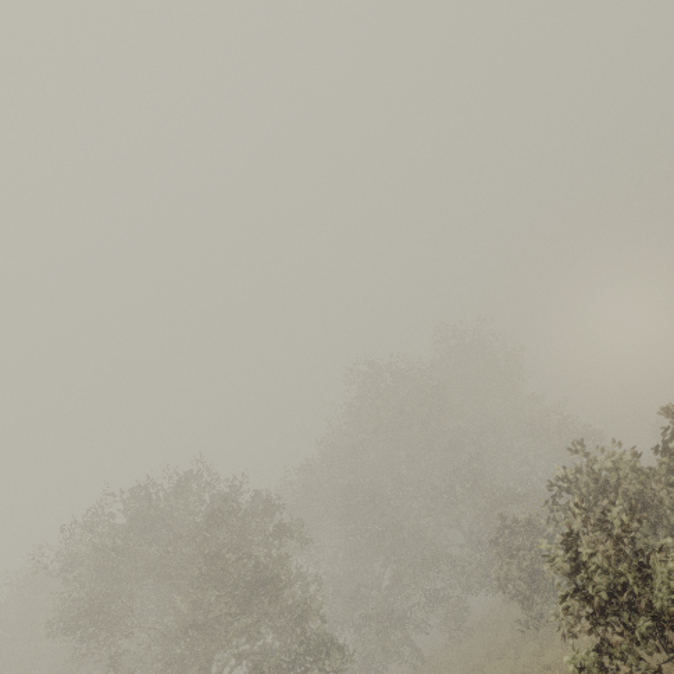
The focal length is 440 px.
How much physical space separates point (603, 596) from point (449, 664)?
19.7 metres

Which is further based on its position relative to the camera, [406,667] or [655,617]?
[406,667]

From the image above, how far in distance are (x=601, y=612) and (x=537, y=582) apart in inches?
455

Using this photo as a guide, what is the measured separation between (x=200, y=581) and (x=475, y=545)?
2040cm

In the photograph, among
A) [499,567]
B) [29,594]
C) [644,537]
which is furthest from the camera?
[29,594]

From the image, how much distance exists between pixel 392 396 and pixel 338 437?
533 cm

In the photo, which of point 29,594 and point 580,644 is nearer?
point 580,644

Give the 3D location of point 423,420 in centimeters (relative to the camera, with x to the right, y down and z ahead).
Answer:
(561, 537, 2890)

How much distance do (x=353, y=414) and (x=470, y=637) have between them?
547 inches

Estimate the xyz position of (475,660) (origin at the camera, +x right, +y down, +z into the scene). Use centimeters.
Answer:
(564, 1298, 1881)

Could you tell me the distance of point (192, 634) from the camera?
638 inches

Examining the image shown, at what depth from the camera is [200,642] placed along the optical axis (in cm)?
1599

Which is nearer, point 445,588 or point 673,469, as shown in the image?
point 673,469

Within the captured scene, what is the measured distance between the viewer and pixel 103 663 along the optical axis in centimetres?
2422

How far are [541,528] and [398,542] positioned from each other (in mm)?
11283

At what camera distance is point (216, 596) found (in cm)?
1446

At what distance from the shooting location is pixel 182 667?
660 inches

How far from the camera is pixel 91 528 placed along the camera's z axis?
1716cm

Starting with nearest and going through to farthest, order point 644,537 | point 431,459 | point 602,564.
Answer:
point 602,564 → point 644,537 → point 431,459

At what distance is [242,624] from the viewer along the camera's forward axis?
47.1 ft

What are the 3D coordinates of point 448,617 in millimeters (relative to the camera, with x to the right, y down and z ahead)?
(6534, 16256, 27015)

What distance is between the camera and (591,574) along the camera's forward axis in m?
6.22

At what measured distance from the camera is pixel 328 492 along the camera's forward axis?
32.8 metres
